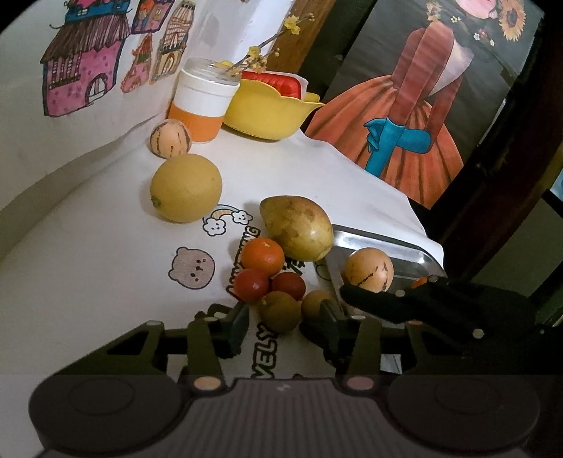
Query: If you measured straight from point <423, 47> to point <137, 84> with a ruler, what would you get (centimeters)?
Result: 81.7 centimeters
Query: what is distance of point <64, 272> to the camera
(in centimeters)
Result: 12.3 centimeters
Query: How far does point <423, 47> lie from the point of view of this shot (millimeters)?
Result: 545 millimeters
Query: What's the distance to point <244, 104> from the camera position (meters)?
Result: 0.345 meters
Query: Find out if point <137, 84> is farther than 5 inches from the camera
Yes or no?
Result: yes
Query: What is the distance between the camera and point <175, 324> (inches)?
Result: 5.6 inches
